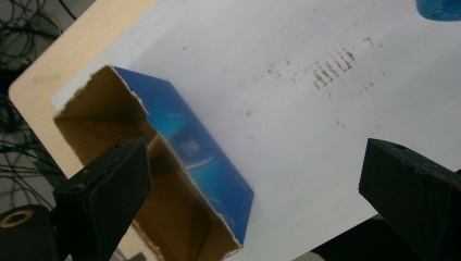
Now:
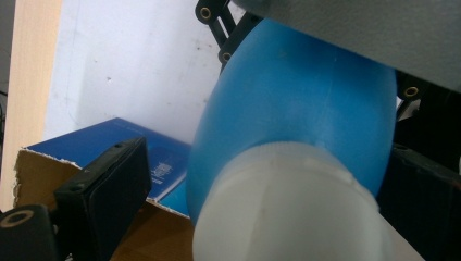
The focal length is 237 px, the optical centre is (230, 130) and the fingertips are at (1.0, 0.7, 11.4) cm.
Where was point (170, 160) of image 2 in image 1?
[198, 142]
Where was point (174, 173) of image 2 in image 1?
[200, 154]
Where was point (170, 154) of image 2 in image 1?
[198, 137]
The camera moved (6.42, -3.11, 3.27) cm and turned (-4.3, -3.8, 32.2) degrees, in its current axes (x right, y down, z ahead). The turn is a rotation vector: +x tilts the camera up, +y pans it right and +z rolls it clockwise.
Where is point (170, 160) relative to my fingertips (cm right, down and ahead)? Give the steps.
Same point in image 1: (198, 142)
Lens distortion: small
Without the rotation = (198, 142) rotated by (4.3, 3.8, -32.2) degrees = (220, 136)
Disparity in x = 220 - 170 = 50 px
Pixels from centre = 220 - 230 = -10 px
Depth = (focal length * move right - pixels from centre * move ahead) / disparity = (237 * 6.42 - (-10) * 3.27) / 50 = (1521.54 - (-32.7)) / 50 = 1554.24 / 50 = 31.1 cm
Right of the camera ≈ -8.0 cm
Down from the camera ≈ 3.9 cm
From the fingertips = (right, down, depth) - fingertips = (-8.0, 3.9, 31.1) - (1.0, 0.7, 11.4) = (-9.0, 3.2, 19.7) cm
Is that point where the fingertips would close? no
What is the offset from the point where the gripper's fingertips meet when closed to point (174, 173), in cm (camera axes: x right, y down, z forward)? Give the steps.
Same point in image 1: (200, 154)
Lens distortion: small
Without the rotation = (200, 154) rotated by (4.3, 3.8, -32.2) degrees = (228, 145)
Disparity in x = 228 - 174 = 54 px
Pixels from centre = 228 - 230 = -2 px
Depth = (focal length * move right - pixels from centre * move ahead) / disparity = (237 * 6.42 - (-2) * 3.27) / 54 = (1521.54 - (-6.54)) / 54 = 1528.08 / 54 = 28.3 cm
Right of the camera = (x - centre x) * depth / focal length = (174 - 230) * 28.3 / 237 = -6.7 cm
Down from the camera = (y - centre y) * depth / focal length = (173 - 130) * 28.3 / 237 = 5.1 cm
From the fingertips = (right, down, depth) - fingertips = (-6.7, 5.1, 28.3) - (1.0, 0.7, 11.4) = (-7.7, 4.4, 16.9) cm
Is that point where the fingertips would close? no
